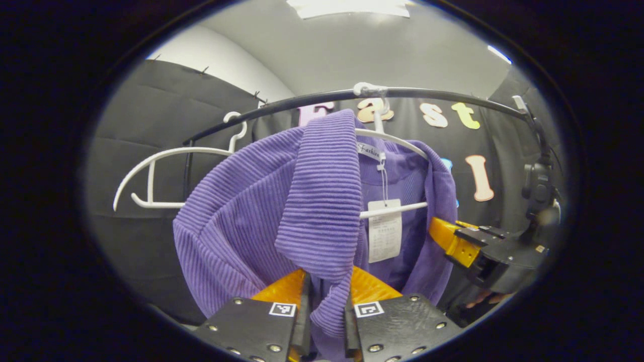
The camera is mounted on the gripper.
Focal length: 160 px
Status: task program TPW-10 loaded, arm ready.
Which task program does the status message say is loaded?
TPW-10
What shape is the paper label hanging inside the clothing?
It is rectangular.
Which is the far one, the purple ribbed garment at (241, 211) or the black rail at (311, 98)?
I'd go with the black rail.
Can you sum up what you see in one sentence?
A purple ribbed garment hangs on a white hanger from a dark rail, with black and yellow grippers around it and colourful letters on a dark backdrop behind.
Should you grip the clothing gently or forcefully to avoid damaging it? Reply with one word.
Gently
